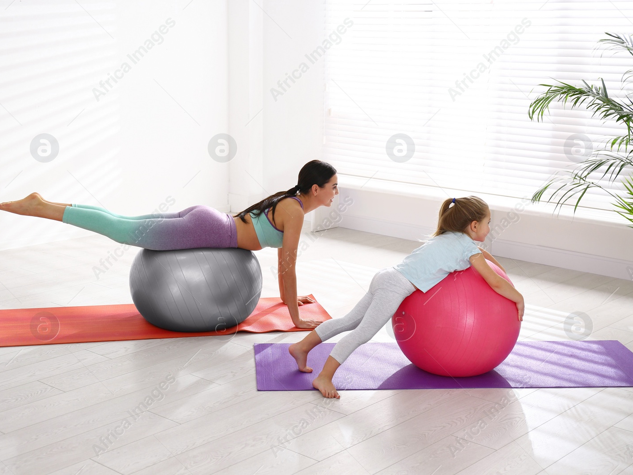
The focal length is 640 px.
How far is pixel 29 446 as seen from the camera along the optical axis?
2032mm

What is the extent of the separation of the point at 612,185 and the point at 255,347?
8.59 feet

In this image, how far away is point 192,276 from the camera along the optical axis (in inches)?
115

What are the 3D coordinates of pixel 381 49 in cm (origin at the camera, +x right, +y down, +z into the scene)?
(52, -151, 514)

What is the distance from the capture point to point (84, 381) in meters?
2.54

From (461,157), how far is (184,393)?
311cm

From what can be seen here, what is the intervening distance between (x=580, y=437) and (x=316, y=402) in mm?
918

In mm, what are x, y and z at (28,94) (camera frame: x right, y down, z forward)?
(-2073, -1028, 4602)

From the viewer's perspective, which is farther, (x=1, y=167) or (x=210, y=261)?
(x=1, y=167)

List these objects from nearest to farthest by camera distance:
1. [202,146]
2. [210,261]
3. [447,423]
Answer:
[447,423] < [210,261] < [202,146]

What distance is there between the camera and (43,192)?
4.74 meters

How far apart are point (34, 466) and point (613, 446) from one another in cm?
182

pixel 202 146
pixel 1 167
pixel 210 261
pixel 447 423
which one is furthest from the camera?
pixel 202 146

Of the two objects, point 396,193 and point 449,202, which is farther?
point 396,193

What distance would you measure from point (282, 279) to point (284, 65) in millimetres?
2673

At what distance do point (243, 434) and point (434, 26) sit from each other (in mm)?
3695

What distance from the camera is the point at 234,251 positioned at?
304cm

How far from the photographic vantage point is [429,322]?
2413mm

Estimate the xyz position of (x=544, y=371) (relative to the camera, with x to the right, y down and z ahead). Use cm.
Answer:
(96, 56, 269)

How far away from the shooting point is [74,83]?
15.9ft

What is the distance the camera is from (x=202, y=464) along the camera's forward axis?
194 cm

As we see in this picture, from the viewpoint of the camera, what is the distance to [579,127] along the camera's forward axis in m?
4.21

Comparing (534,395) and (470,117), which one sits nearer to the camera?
(534,395)
